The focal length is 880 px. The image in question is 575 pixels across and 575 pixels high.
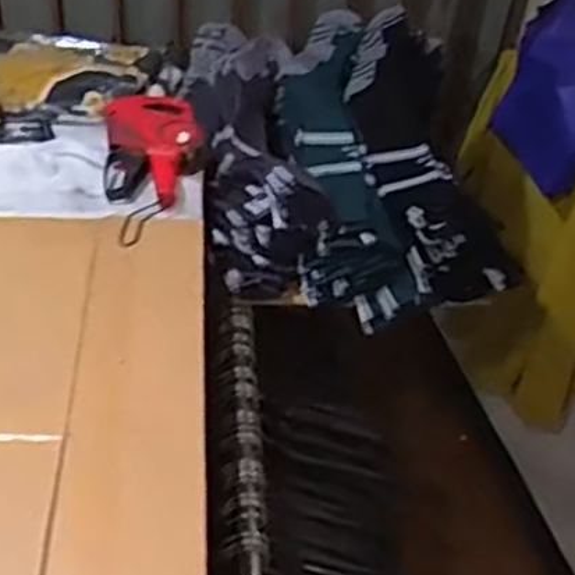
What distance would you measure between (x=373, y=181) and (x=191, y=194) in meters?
0.26

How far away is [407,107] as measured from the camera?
1.36 m

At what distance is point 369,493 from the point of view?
3.709 ft

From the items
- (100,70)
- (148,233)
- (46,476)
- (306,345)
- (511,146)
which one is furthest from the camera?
(511,146)

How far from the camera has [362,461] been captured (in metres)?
1.16

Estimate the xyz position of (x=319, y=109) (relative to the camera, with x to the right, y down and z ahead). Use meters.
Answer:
(0.048, -0.267, 1.312)

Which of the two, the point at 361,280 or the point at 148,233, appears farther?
the point at 361,280

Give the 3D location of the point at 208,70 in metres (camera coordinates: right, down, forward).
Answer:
(-0.120, -0.328, 1.329)

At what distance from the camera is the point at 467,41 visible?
2.20 m

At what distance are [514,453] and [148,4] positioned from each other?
132.7cm

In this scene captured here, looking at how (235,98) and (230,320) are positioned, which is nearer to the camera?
(230,320)

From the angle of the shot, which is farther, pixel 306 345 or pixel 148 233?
pixel 306 345

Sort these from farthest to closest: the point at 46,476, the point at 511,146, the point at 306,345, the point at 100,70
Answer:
the point at 511,146, the point at 100,70, the point at 306,345, the point at 46,476

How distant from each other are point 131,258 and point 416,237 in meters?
0.37

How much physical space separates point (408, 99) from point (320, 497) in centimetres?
63.5

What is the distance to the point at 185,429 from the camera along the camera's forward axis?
0.79m

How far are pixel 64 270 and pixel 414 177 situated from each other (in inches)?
21.20

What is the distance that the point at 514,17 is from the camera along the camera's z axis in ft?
6.78

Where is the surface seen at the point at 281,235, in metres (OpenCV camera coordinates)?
(-0.007, -0.066, 1.134)

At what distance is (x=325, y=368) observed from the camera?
117.8 cm

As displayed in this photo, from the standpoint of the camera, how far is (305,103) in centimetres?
132.5

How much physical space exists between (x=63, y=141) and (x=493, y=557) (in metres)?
1.11

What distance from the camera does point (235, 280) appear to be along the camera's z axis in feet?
3.77
